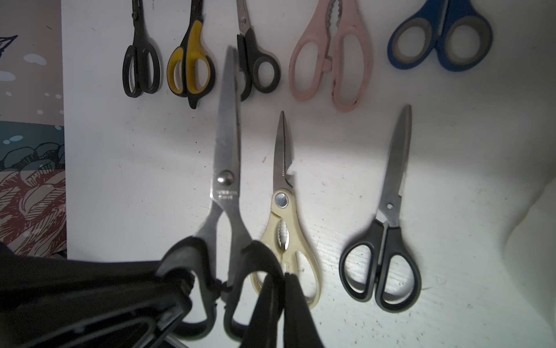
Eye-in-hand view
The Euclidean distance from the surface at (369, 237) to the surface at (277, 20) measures 22.0 cm.
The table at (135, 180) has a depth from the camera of 30.6 cm.
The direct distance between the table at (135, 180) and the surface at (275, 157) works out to 24.2 cm.
